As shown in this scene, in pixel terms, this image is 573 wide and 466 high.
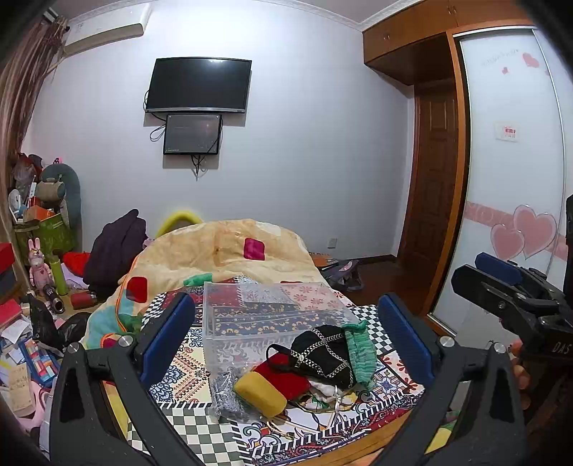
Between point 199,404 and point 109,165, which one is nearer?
point 199,404

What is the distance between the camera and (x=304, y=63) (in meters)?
1.401

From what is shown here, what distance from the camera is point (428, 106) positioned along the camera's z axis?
1625mm

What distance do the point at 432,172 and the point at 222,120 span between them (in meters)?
1.890

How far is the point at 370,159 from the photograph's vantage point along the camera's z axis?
1.859 meters

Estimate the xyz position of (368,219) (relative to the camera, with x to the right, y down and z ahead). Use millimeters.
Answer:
(789, -121, 2040)

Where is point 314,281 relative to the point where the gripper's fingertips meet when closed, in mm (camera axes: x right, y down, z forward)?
(101, 144, 649)

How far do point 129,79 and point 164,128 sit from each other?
54.9 cm

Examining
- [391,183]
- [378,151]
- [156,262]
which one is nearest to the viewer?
[156,262]

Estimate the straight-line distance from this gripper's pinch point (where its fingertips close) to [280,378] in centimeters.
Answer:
19.6

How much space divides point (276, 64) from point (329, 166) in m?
0.954

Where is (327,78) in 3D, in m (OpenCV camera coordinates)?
(0.335, -1.280, 1.498)

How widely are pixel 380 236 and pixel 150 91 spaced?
2421mm

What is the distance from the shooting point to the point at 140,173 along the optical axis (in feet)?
4.127

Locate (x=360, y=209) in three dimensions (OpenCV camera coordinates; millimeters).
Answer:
(681, -203, 1972)

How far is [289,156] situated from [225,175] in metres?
0.495

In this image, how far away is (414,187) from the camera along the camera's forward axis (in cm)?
196.8

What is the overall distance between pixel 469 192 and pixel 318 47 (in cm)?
162.0

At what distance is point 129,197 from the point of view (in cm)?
127.1

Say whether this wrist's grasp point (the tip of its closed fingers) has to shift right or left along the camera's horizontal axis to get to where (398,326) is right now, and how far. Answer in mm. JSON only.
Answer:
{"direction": "right", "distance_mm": 51}

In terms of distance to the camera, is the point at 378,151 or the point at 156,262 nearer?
the point at 156,262

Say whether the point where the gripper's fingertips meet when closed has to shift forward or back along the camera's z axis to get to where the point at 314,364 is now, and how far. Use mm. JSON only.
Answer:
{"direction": "forward", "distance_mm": 105}

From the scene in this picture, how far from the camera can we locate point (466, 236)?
3.137 feet

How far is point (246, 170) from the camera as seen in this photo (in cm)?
152.6

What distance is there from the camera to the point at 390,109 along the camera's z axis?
1780 mm

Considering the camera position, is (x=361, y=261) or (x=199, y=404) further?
(x=361, y=261)

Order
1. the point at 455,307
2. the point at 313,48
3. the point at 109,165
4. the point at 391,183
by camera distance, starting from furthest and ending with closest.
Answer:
1. the point at 391,183
2. the point at 313,48
3. the point at 109,165
4. the point at 455,307
